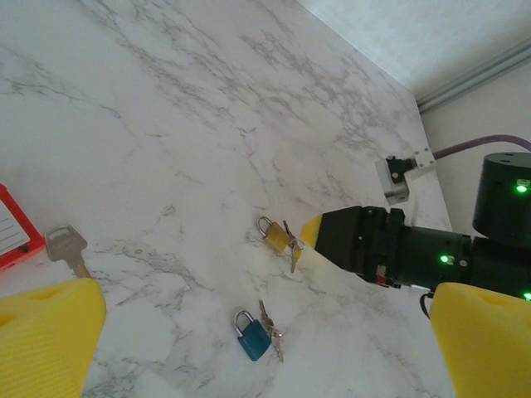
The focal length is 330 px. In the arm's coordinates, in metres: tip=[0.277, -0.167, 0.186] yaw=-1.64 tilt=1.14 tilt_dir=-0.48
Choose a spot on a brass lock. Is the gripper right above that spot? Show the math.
Brass lock: pixel (277, 238)
Going straight down, the gripper lands at: (95, 330)
Gap right in the picture: about 0.152 m
Gap up in the picture: about 0.099 m
Picture right, in the arm's axes = (cos(yaw), sin(yaw)) = (cos(-1.64), sin(-1.64)) = (-0.069, -0.998)
Picture up, in the arm's axes = (-sin(yaw), cos(yaw)) = (0.998, -0.069)
Move = gap right * picture right + gap up * picture up = 0.152 * (-0.069, -0.998) + 0.099 * (0.998, -0.069) = (0.088, -0.159) m
New position = tip + move = (0.277, -0.167) + (0.088, -0.159) = (0.365, -0.326) m
Length of the move = sqrt(0.088^2 + (-0.159)^2) = 0.182 m
Lined up (within 0.02 m)? 0.182 >= 0.02, so no
